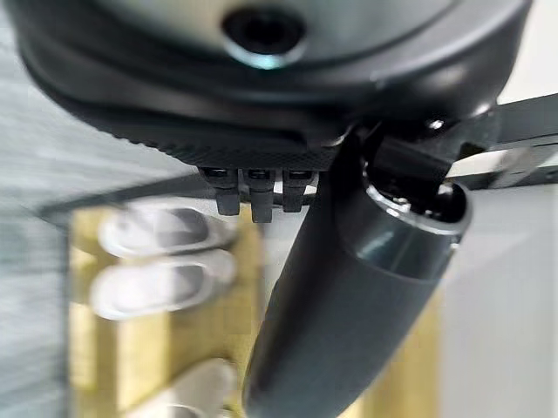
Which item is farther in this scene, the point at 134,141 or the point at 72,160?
the point at 72,160

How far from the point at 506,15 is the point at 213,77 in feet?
0.148

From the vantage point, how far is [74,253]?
52.7 centimetres

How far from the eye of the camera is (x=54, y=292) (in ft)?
1.774

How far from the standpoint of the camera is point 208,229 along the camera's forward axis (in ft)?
1.545

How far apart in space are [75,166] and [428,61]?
0.717 metres

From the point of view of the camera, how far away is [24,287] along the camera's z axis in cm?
50.2

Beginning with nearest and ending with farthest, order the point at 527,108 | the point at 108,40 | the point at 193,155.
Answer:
1. the point at 108,40
2. the point at 193,155
3. the point at 527,108

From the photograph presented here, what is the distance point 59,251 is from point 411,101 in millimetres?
714

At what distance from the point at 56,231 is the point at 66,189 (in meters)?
0.089

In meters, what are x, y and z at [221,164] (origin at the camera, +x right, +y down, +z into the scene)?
(-0.021, -0.017, 0.078)

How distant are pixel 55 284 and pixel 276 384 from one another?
0.670 metres

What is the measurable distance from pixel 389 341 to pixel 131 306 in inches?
17.73

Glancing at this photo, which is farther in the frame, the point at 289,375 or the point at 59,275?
the point at 59,275

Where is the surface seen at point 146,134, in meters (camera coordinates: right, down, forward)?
(-0.031, -0.018, 0.056)

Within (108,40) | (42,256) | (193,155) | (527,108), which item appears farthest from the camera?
(42,256)

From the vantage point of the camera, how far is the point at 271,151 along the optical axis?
6.6 cm

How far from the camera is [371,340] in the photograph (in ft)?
0.221

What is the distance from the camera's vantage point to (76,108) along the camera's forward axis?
51 millimetres

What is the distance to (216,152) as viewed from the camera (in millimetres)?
68

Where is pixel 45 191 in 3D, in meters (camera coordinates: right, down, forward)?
(-0.490, -0.058, 0.524)

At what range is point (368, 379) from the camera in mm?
77
